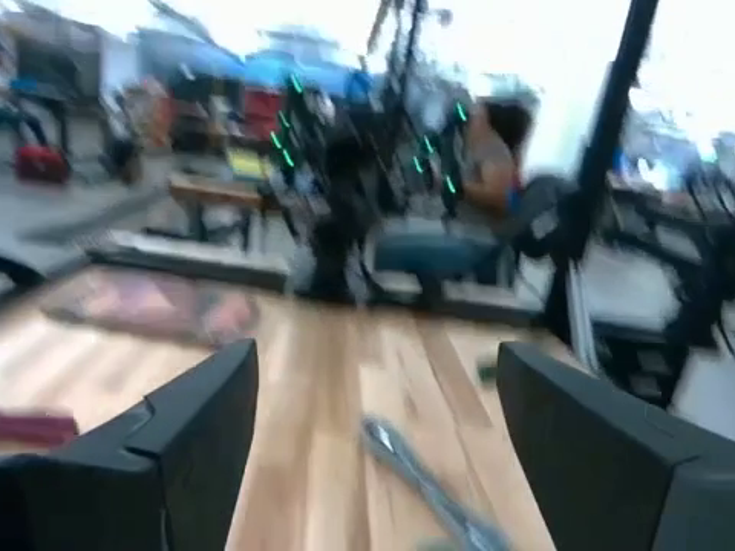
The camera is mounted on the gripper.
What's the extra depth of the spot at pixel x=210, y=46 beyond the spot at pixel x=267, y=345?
165.0 in

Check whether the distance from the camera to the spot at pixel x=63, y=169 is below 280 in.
yes

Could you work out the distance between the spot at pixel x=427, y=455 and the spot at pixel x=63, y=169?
205.1 in

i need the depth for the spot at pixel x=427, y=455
17.1 in

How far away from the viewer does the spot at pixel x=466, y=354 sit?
26.1 in

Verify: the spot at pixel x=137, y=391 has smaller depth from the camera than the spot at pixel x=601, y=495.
no

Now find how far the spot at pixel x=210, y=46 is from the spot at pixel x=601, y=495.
215.0 in

